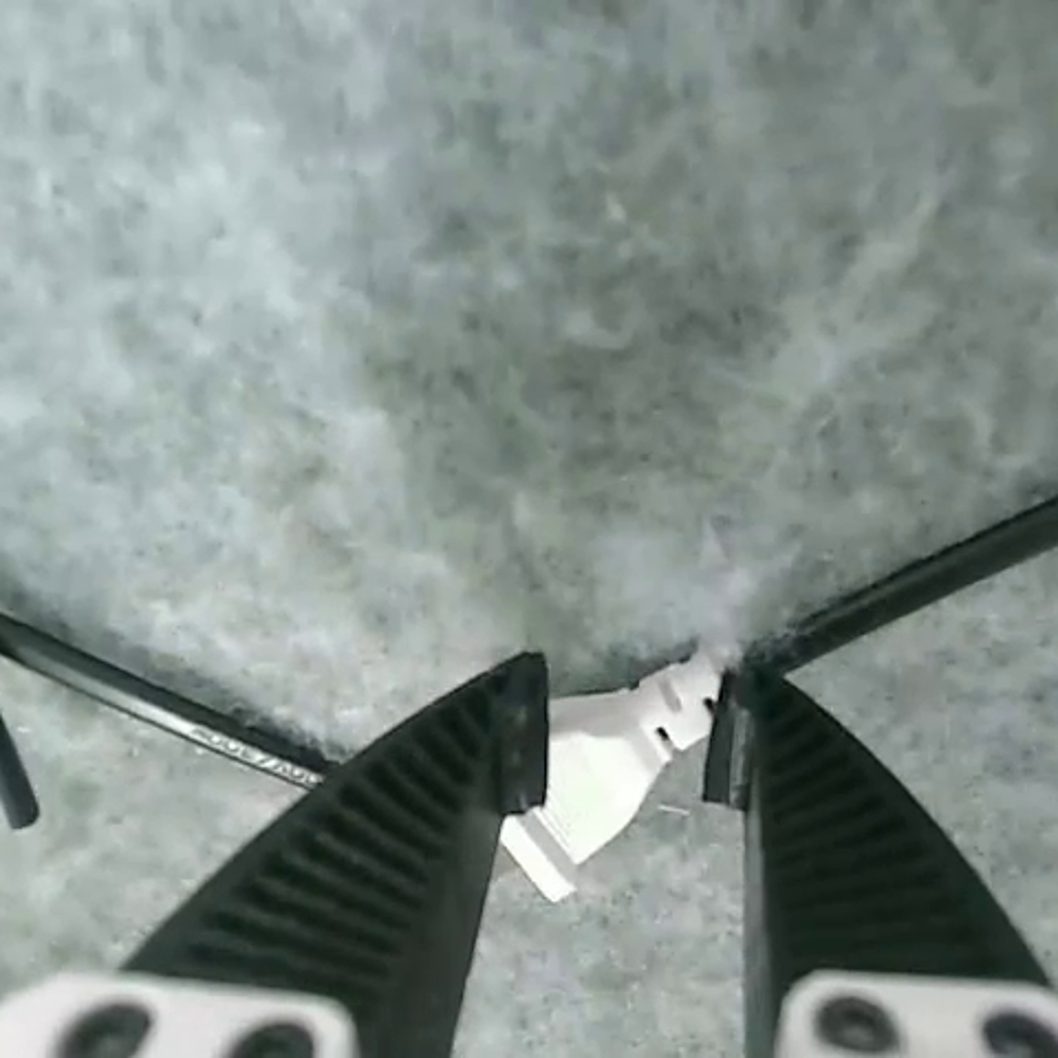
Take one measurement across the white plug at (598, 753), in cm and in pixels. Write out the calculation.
Actual size ≈ 3.3 cm
Edges: (511, 855), (675, 665)
Size in pixels = √((675 - 511)² + (855 - 665)²) = 251 px
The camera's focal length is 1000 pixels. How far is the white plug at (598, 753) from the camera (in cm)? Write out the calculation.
Depth = focal length · actual size / size in pixels = 1000 · 3.3 / 251 = 13.1 cm
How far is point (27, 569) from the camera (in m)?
0.131
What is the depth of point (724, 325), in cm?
11.0
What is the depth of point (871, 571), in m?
0.122
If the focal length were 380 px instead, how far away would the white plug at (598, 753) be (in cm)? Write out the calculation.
Depth = focal length · actual size / size in pixels = 380 · 3.3 / 251 = 5.0 cm
